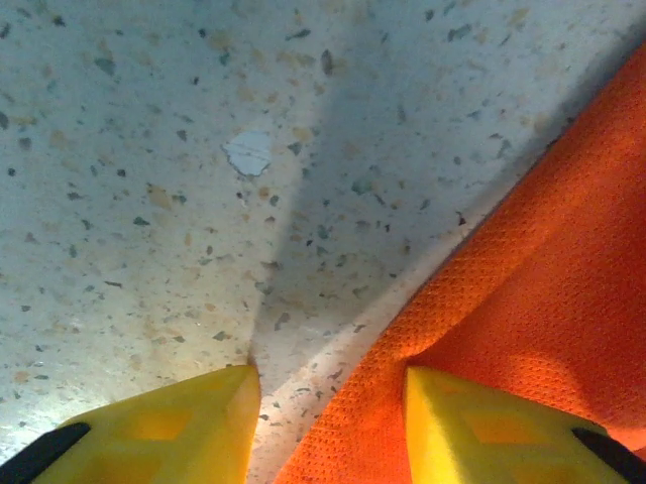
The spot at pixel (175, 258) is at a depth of 8 centimeters.
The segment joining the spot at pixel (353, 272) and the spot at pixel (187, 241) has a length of 3 centimeters.
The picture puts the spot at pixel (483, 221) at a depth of 8 centimeters.
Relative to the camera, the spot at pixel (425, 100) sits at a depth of 7 centimeters.
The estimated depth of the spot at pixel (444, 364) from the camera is 9 centimeters.
